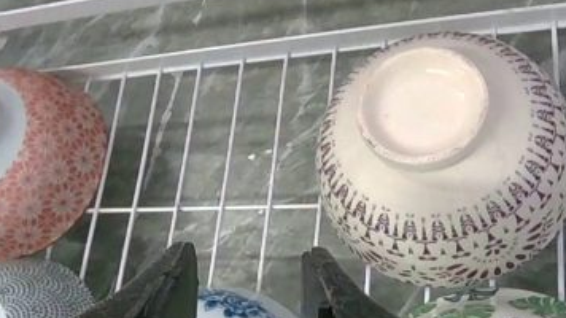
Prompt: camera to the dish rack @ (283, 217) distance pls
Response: About 35.3 cm.

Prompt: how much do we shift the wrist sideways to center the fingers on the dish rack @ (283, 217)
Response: 0.9 cm to the right.

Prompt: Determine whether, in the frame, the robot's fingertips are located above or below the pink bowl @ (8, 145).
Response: Below.

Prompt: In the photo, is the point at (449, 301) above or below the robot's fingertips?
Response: Below.

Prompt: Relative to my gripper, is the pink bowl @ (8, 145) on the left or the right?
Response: Left.

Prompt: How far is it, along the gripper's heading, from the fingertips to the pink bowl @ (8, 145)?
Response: About 13.6 cm.

